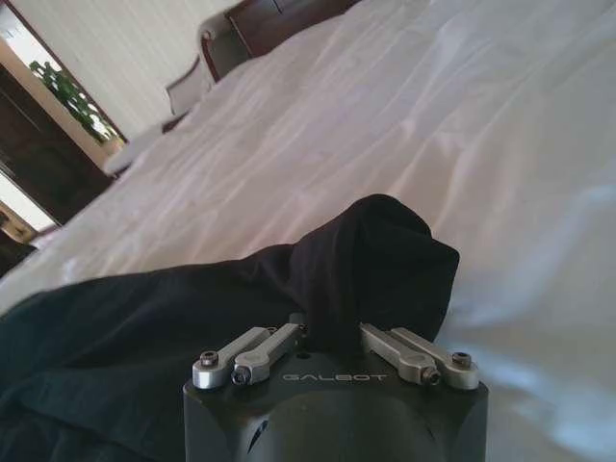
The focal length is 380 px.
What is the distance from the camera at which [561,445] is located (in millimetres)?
147

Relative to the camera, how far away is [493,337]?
0.627ft

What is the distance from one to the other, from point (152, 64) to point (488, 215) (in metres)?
4.24

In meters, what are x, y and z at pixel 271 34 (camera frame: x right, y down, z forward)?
(-0.246, -1.550, 2.892)

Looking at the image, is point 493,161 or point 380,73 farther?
point 380,73

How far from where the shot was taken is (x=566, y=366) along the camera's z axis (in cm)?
16.5

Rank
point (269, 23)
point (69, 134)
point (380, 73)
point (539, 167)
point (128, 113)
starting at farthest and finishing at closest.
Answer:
point (69, 134), point (128, 113), point (269, 23), point (380, 73), point (539, 167)

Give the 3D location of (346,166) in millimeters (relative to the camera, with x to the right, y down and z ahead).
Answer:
(47, -74, 411)

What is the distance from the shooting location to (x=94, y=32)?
3.67 metres

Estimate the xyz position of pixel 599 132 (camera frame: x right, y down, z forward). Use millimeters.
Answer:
(192, -67, 243)

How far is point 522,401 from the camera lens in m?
0.16

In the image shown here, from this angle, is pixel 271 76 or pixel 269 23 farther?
pixel 269 23

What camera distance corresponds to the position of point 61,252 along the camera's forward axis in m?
0.71

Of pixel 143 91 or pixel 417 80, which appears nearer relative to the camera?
pixel 417 80

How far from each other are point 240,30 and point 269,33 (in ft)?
0.78

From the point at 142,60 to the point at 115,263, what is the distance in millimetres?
3933

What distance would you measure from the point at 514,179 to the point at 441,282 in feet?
0.36

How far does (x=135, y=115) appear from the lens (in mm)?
4190

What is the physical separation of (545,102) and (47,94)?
5.63 meters

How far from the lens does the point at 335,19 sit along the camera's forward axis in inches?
52.10

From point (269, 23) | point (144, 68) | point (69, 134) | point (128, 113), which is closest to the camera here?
point (269, 23)

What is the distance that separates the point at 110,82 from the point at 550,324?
4703 millimetres

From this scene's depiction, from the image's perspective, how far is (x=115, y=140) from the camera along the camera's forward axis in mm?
5089
